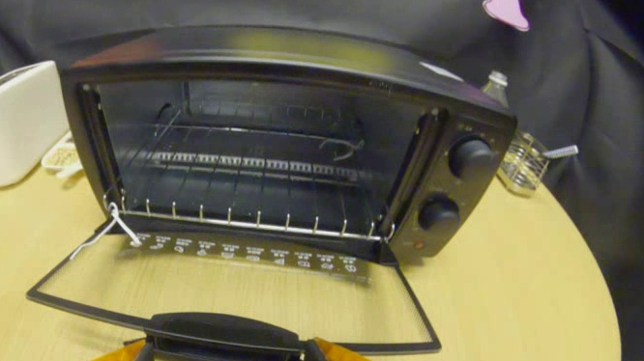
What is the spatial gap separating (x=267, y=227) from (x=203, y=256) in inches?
2.49

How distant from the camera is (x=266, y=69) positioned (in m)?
0.167

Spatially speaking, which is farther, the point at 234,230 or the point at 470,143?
the point at 234,230

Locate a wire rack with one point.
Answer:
[244, 163]

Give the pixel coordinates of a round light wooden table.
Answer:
(526, 308)

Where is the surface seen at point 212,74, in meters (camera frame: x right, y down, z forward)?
(-0.059, -0.073, 0.164)

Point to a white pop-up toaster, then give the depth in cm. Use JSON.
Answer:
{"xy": [3, 124], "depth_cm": 21.8}

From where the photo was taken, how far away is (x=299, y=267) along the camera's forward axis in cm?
26.2

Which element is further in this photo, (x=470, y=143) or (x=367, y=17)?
(x=367, y=17)

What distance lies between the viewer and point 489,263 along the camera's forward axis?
341 mm

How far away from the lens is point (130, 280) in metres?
0.201

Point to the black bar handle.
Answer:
(225,336)

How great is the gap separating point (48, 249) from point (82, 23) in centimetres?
57.6

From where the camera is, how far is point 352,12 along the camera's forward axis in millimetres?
568

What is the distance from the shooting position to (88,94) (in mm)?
164

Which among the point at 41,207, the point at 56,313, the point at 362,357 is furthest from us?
the point at 41,207

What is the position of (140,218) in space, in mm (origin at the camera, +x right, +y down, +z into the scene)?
(-158, 36, 238)

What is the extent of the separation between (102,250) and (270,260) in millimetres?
153

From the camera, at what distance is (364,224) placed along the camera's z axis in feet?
0.897

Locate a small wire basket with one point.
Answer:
[524,163]

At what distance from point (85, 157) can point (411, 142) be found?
0.821 feet

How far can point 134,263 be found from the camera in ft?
0.711

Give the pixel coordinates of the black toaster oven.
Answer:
(283, 145)
